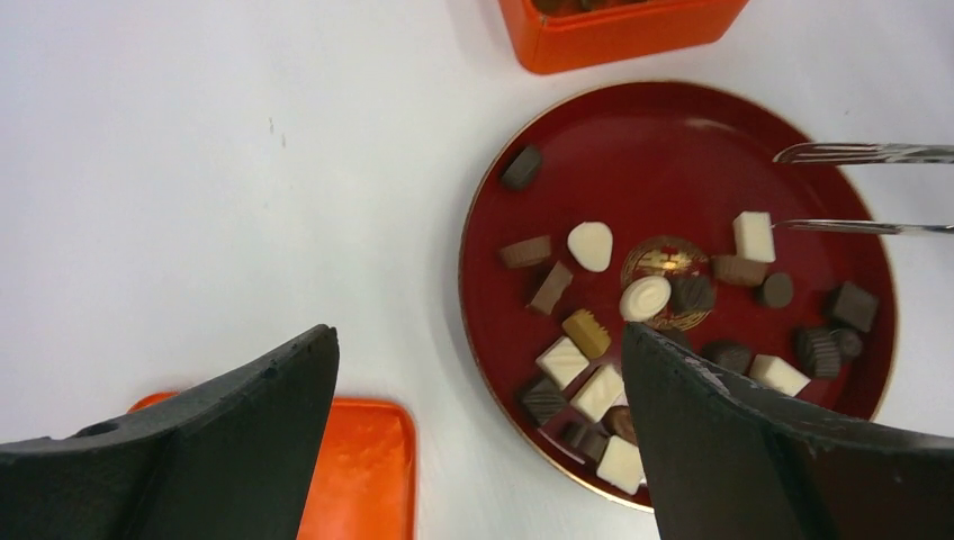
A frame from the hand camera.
Operator: Where, left or right, would the red plate seen at (657, 149) be in a left-right mirrored copy of the picture?
Robot: left
Operator: Someone sharing the camera's viewpoint is told to glance toward the gold emblem. With 12 o'clock straight ahead, should they glance nearer 3 o'clock or 9 o'clock?
Robot: 3 o'clock
